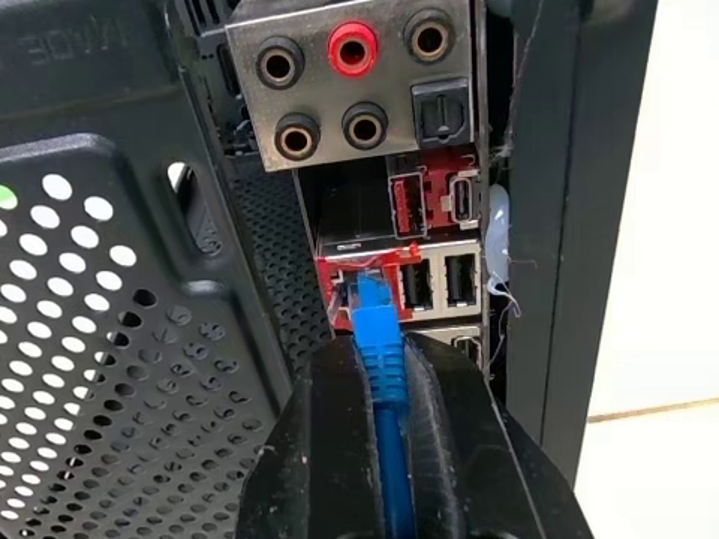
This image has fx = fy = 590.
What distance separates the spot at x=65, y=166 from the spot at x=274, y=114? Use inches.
approx. 1.4 inches
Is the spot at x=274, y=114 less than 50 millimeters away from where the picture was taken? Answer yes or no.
no
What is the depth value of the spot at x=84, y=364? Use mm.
approx. 124 millimeters
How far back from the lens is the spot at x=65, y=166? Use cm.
approx. 9.5 centimeters
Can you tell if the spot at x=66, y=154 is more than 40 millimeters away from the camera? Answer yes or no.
yes
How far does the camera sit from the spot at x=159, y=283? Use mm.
approx. 112 millimeters
